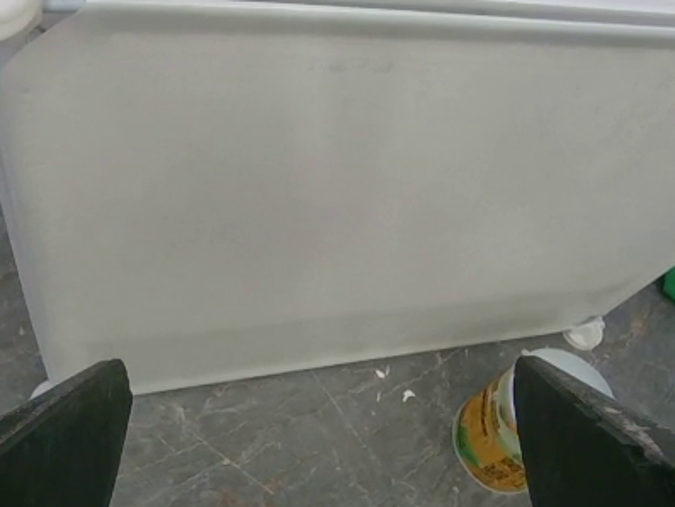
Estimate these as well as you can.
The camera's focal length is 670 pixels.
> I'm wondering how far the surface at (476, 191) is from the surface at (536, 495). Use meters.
0.185 meters
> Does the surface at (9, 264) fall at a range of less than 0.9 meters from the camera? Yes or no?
yes
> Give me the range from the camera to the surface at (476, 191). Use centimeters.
29.7 centimeters
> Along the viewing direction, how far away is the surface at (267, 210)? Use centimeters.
26.4 centimeters
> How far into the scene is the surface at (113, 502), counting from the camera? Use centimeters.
38.2 centimeters
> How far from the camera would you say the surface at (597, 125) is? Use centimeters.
27.4 centimeters
